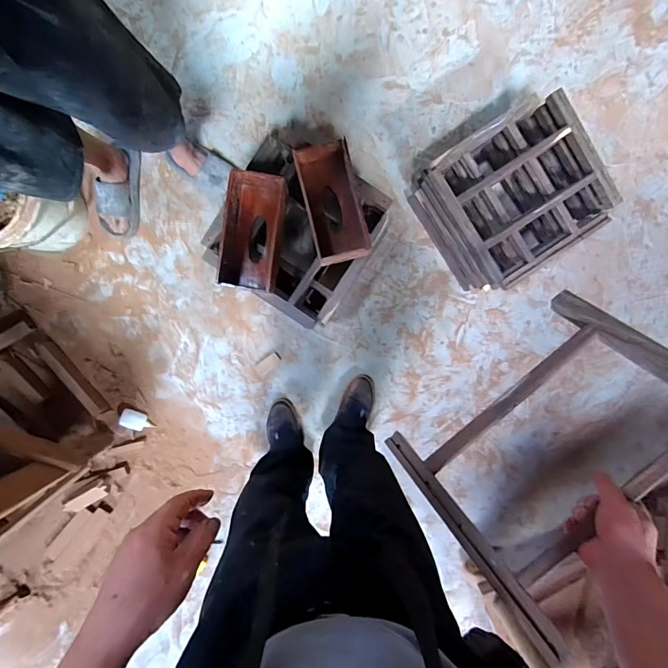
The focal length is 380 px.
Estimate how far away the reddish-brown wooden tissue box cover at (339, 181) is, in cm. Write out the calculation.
Opposite edges: (318, 144), (347, 261)
Actual size: about 29.3 cm
Apparent size = sqrt((347 - 318)^2 + (261 - 144)^2) = 121 px
Distance from the camera = focal length * actual size / apparent size = 380 * 29.3 / 121 = 92.0 cm
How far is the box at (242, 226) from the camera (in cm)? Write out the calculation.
Opposite edges: (260, 172), (243, 288)
Actual size: about 28.5 cm
Apparent size = sqrt((260 - 243)^2 + (288 - 172)^2) = 117 px
Distance from the camera = focal length * actual size / apparent size = 380 * 28.5 / 117 = 92.6 cm
